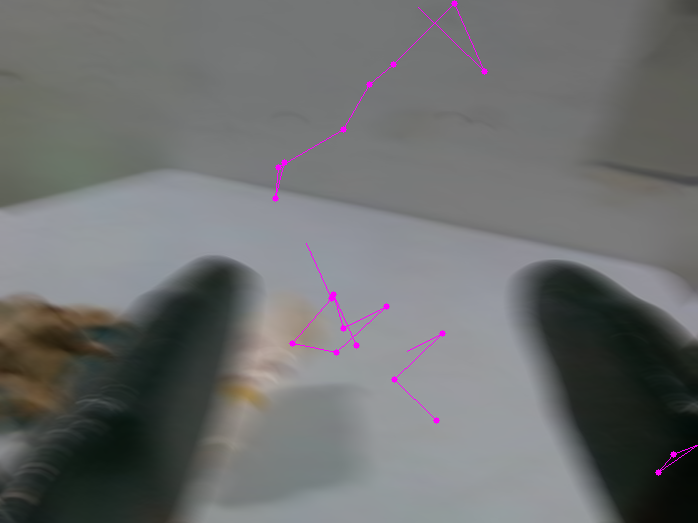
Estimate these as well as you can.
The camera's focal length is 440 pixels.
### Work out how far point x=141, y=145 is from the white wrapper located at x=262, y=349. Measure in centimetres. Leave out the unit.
74.8

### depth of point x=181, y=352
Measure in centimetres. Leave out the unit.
6.6

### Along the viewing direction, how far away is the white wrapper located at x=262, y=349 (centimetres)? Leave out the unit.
23.4

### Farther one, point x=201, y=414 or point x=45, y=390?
point x=45, y=390

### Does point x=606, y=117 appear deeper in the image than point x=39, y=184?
no

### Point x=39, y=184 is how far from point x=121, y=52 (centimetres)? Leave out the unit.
32.9

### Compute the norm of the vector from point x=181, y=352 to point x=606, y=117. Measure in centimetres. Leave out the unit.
64.6

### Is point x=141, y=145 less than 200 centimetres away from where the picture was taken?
yes

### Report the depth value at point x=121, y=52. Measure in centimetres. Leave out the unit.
81.2

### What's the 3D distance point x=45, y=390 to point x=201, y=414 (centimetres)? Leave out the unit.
21.2

